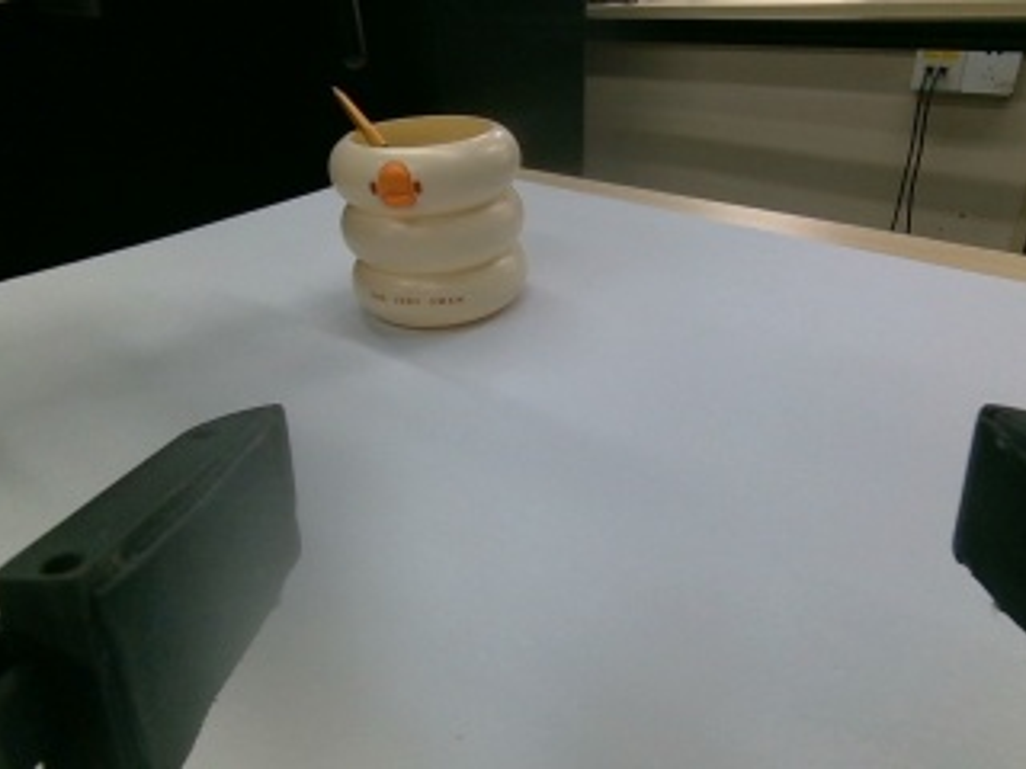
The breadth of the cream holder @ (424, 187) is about 9.5 cm.
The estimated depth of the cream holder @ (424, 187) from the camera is 34.2 cm.
